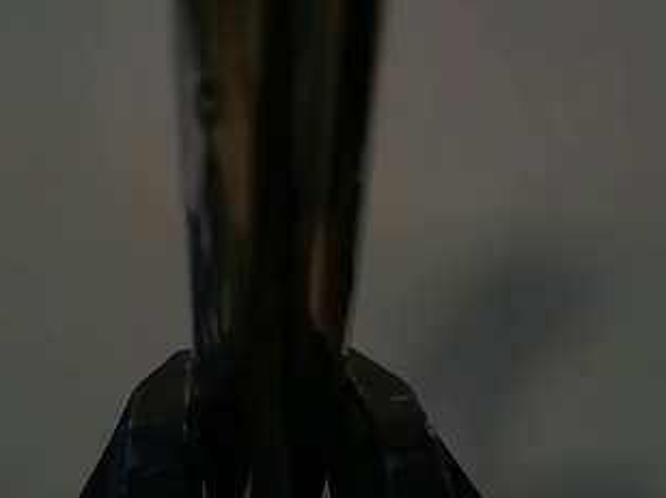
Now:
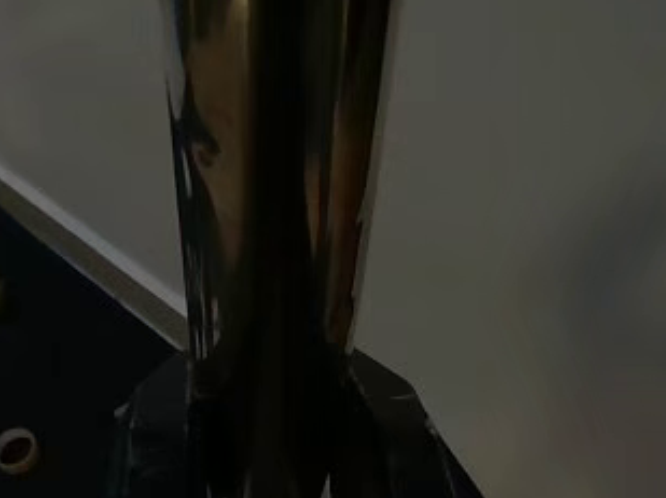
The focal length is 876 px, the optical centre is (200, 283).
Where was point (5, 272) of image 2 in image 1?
out of view
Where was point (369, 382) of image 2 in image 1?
on the gripper
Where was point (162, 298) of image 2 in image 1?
out of view
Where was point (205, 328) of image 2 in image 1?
on the gripper
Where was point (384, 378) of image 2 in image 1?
on the gripper
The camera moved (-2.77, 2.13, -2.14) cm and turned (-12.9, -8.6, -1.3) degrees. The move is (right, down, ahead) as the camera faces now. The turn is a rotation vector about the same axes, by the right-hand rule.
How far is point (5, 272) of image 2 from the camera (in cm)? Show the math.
Same point in image 1: out of view, so can't triangulate
Depth by eye ≈ 100.2 cm
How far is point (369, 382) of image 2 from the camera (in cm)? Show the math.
Same point in image 1: it moves with the camera, so can't triangulate
Depth by eye ≈ 8.8 cm
